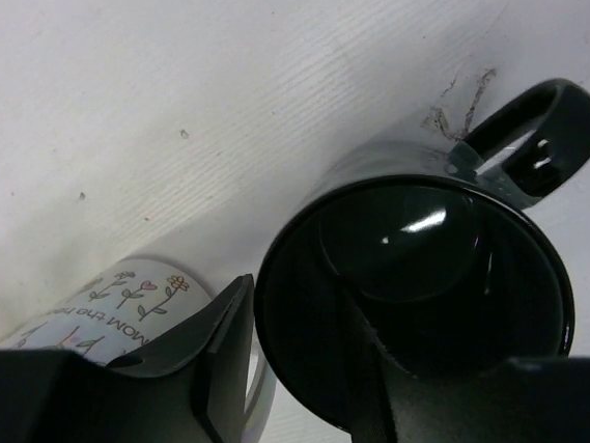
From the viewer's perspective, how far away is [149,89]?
0.200 m

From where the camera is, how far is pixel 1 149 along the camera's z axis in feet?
0.751

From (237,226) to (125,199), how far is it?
6.5cm

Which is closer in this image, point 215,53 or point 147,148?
point 215,53

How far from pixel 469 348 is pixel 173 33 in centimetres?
18.3

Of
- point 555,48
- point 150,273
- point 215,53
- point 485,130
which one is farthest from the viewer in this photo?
point 150,273

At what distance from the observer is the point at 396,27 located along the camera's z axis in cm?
17.0

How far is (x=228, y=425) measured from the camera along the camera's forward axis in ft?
0.313

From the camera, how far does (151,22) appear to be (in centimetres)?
18.9

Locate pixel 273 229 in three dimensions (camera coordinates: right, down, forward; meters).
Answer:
(-0.011, 0.004, 0.212)

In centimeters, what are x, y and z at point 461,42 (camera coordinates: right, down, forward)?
(6.9, -7.4, 16.7)

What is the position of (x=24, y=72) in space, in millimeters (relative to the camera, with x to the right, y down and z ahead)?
(-141, -78, 210)

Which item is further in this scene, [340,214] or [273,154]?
[273,154]

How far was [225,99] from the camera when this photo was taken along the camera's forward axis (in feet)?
0.637

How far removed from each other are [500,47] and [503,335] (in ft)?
0.375

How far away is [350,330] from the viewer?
0.371 ft

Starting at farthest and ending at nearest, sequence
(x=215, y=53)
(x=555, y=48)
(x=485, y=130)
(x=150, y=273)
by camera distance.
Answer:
(x=150, y=273) → (x=215, y=53) → (x=555, y=48) → (x=485, y=130)

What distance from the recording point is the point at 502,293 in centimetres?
14.4

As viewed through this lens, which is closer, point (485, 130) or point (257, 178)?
point (485, 130)

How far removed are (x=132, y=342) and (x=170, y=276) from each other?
0.053m

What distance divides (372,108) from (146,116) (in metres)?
0.112

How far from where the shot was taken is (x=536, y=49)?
16.2 cm

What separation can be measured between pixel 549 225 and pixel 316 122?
0.116m
